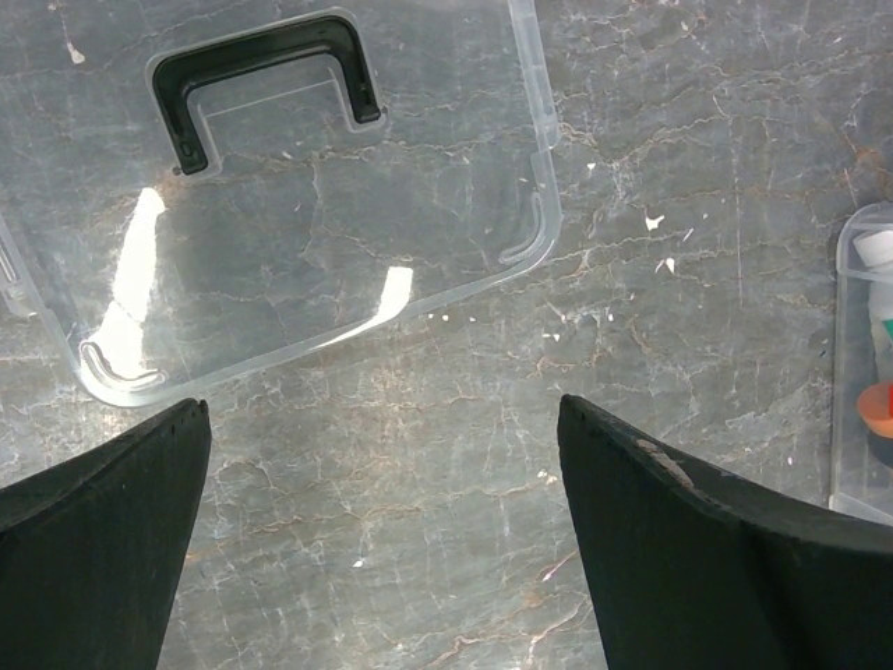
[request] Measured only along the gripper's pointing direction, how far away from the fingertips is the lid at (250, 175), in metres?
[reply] 0.131 m
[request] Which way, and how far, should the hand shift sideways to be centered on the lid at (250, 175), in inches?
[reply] 2.2 in left
